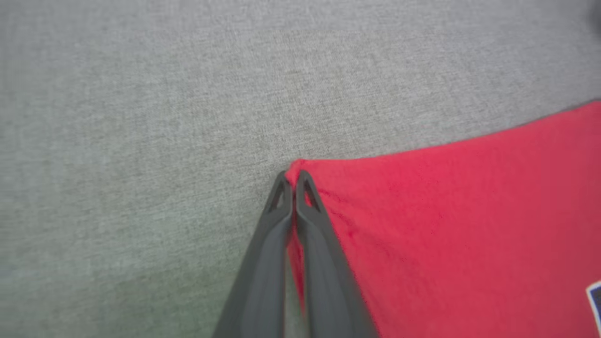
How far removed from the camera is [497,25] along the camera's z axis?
0.148 m

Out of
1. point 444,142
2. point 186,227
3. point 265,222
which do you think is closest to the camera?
point 265,222

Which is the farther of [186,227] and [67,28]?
[67,28]

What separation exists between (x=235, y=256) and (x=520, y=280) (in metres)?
0.138

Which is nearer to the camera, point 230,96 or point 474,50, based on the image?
point 230,96

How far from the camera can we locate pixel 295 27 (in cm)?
13.3

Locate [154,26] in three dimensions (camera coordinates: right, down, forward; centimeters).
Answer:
(-8.2, -7.7, 12.7)

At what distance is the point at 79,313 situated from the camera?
90mm

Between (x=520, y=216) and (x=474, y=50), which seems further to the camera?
(x=474, y=50)

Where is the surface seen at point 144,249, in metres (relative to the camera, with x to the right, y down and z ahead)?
(-0.067, 0.038, 0.097)

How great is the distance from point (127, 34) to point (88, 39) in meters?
0.022

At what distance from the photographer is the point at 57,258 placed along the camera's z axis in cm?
9.3

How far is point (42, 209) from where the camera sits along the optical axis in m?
0.097

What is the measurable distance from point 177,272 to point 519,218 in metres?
0.169

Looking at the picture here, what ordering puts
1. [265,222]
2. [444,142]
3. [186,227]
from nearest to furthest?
1. [265,222]
2. [186,227]
3. [444,142]

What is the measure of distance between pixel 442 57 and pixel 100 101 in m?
0.190

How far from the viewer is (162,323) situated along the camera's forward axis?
92mm

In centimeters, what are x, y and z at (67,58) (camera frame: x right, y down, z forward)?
(-12.6, -5.6, 11.8)

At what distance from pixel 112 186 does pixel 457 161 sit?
0.170 meters

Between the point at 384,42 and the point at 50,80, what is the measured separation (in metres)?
0.185

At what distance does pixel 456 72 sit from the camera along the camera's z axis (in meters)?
0.133

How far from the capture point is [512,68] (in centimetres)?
13.9

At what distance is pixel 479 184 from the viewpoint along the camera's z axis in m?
0.118
